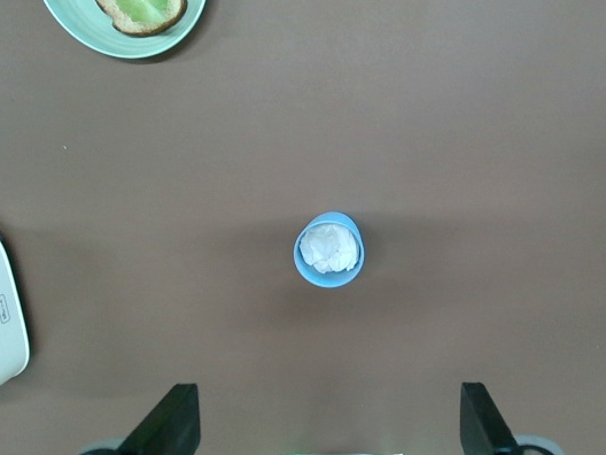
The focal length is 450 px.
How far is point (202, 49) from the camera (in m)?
0.545
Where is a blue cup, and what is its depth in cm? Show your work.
Pixel: (334, 279)
Endpoints: (296, 267), (360, 235)
Apparent span = √((360 − 296)² + (267 − 235)²) = 72 px
Real span ≈ 8.1 cm
Depth = focal length × real span ÷ apparent span = 450 × 8.1 ÷ 72 = 50.6 cm
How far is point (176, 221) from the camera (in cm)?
59.6
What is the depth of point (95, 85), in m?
0.554
